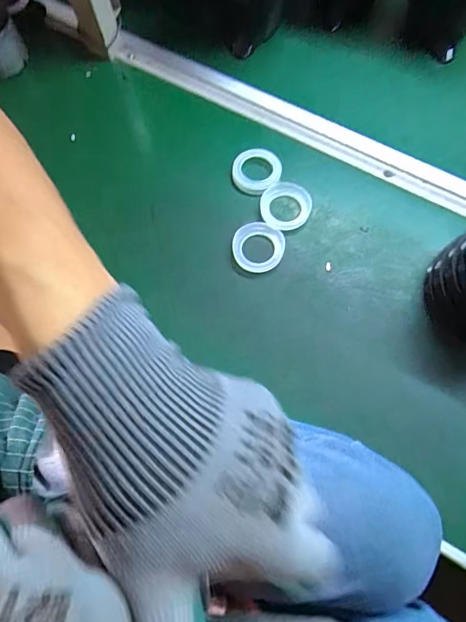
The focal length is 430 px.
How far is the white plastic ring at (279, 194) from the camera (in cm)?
49.8
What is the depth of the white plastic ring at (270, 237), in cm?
48.1
